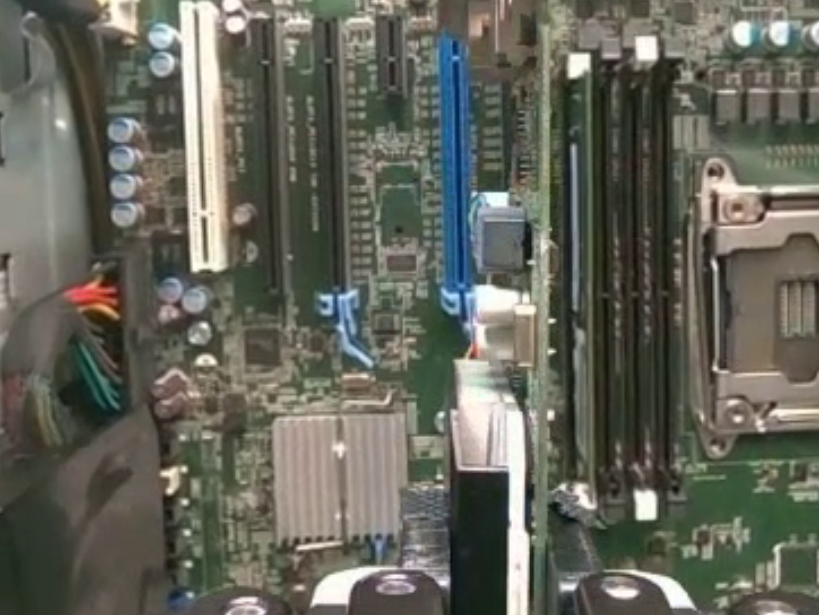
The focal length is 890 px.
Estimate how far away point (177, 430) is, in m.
0.302
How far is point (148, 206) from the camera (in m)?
0.295
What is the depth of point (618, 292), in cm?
30.1
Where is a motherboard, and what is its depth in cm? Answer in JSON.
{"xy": [797, 84], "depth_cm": 30.0}
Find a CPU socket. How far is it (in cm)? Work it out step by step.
Pixel: (797, 265)
Edges: (793, 186), (800, 430)
Span in the image = sqrt((800 - 793)**2 + (430 - 186)**2) = 244 px
Physical span ~ 8.4 cm
Depth = focal length * physical span / span in the image = 890 * 8.4 / 244 = 30.6 cm
